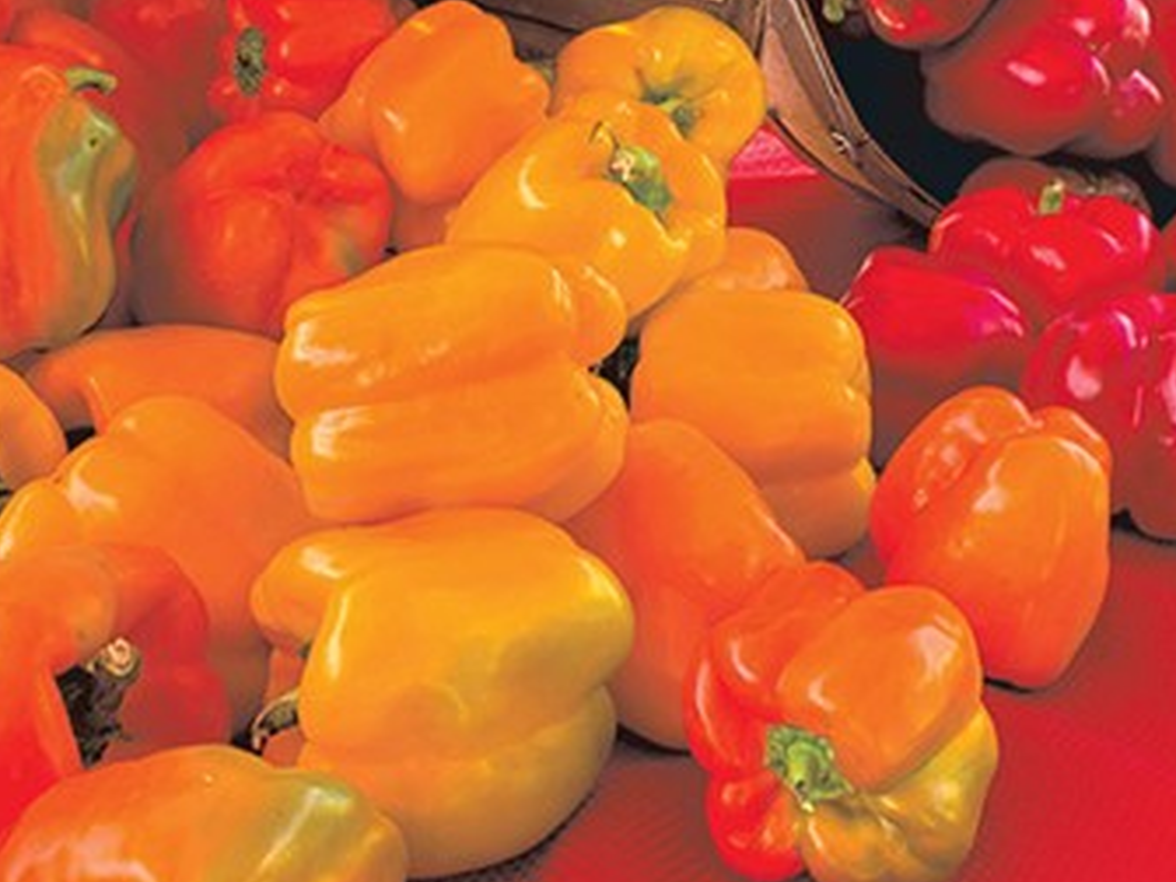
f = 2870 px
Do you know how wide the yellow bell pepper at (449, 673) is? Answer in centimetres. Return JSON.
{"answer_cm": 9.0}
Camera distance of the red bell pepper at (5, 705)? Answer in centimetres. Return JSON.
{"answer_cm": 63.9}
